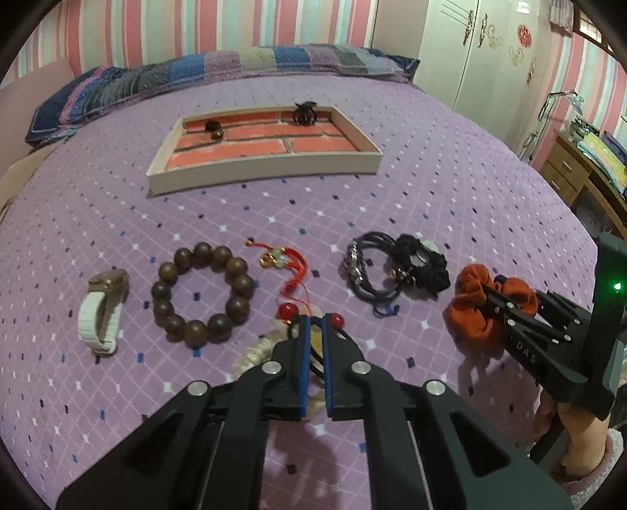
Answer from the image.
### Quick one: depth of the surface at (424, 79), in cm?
Approximately 104 centimetres.

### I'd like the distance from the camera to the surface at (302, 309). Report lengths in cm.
Approximately 19 centimetres.

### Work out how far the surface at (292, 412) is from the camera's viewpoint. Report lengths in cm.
Approximately 6 centimetres.

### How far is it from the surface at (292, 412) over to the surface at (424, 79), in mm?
Approximately 1627 millimetres.

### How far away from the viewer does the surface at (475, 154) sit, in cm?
Approximately 47 centimetres.

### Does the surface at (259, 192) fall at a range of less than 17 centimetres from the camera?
Nope.

